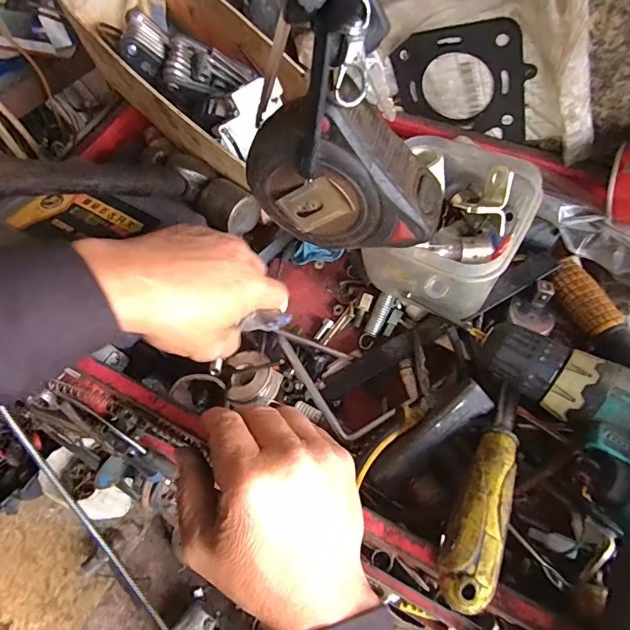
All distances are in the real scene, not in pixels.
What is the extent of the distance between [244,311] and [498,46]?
28.1 centimetres

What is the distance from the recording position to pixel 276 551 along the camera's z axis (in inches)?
8.59

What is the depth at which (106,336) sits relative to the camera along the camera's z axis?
25.5cm

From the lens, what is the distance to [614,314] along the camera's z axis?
33.0 cm

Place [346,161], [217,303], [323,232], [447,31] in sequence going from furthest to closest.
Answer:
1. [447,31]
2. [217,303]
3. [323,232]
4. [346,161]

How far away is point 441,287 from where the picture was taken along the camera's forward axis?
330mm

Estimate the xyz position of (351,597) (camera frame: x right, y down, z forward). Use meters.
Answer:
(0.019, 0.146, 0.232)

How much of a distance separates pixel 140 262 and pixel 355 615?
0.221 meters

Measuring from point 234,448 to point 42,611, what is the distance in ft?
4.618

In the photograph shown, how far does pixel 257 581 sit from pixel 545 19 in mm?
386

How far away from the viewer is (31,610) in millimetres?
1215

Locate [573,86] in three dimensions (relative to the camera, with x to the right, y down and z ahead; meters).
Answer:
(0.187, -0.166, 0.322)

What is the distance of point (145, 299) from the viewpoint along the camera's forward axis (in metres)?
0.253

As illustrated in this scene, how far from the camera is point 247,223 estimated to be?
387 mm

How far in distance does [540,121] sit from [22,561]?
161.6 cm

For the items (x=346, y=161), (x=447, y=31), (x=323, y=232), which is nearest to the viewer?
(x=346, y=161)

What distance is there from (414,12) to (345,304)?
0.234 metres

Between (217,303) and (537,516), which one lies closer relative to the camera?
(217,303)

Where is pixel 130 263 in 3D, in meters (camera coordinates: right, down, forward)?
(-0.106, -0.029, 0.256)

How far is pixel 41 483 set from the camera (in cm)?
120.0

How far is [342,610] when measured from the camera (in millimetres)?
224

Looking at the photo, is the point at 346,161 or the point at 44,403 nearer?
the point at 346,161

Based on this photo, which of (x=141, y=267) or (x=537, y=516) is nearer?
(x=141, y=267)
